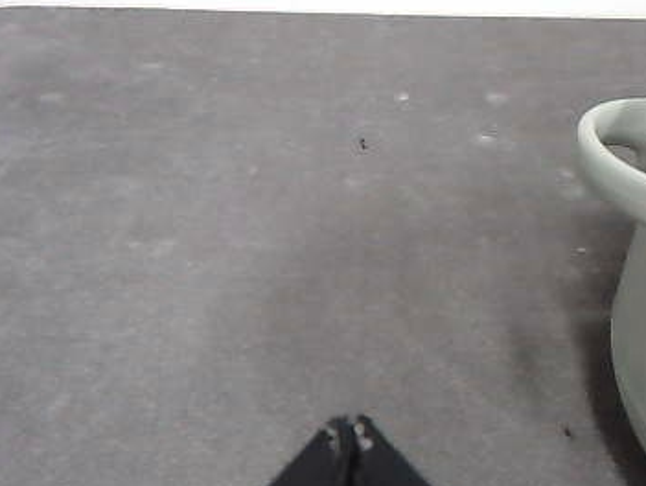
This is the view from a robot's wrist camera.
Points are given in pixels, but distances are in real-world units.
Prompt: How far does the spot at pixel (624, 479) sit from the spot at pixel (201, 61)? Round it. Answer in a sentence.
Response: distance from the spot at pixel (201, 61) to the spot at pixel (624, 479) is roughly 47 centimeters

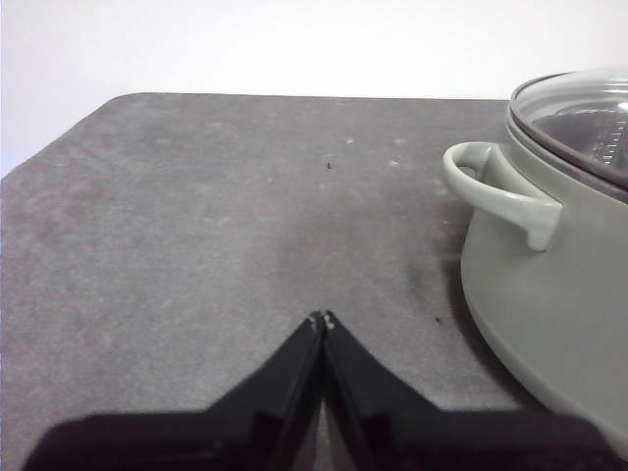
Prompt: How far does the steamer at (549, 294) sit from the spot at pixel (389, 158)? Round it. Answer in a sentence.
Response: distance from the spot at pixel (389, 158) to the steamer at (549, 294) is roughly 35 centimeters

